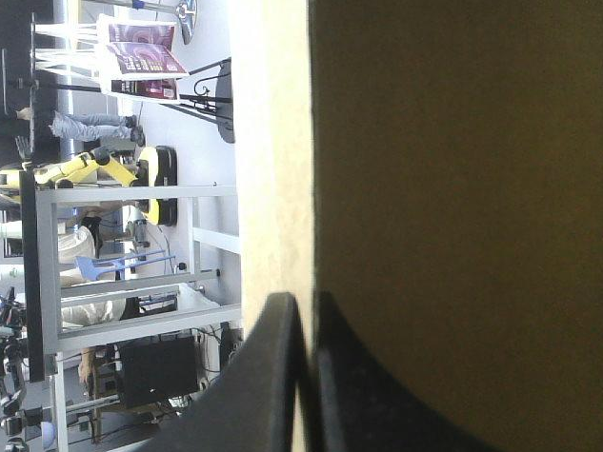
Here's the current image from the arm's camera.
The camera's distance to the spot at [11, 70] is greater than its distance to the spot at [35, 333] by 0.9 m.
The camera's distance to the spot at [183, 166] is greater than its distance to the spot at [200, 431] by 4.0 m.
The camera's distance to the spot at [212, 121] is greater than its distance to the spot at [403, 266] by 3.2 m.
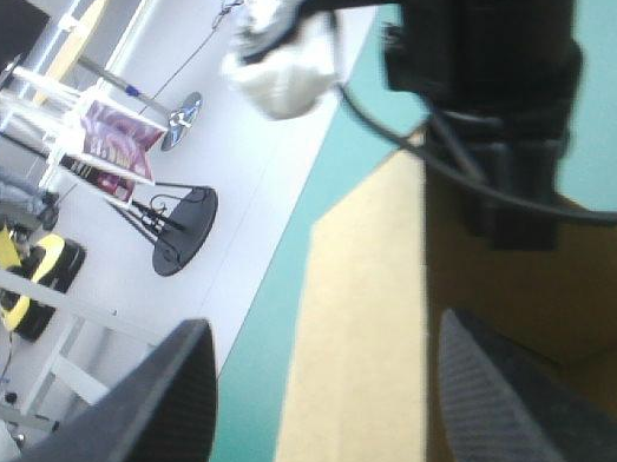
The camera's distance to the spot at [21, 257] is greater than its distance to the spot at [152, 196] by 0.8 m.
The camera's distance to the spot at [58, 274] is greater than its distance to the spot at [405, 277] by 4.0 m.
